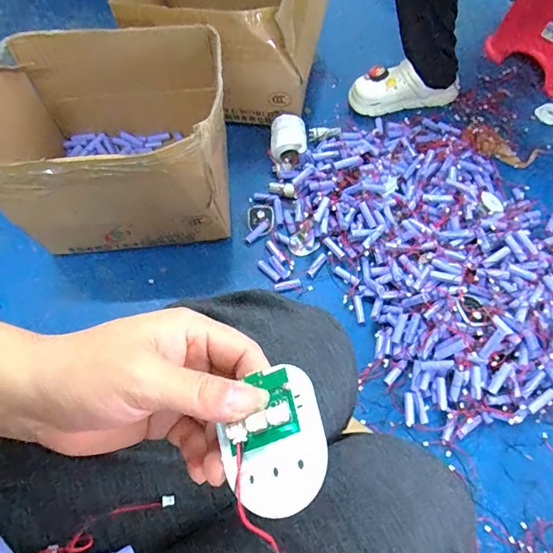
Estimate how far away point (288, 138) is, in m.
0.865
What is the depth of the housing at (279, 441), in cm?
18.5
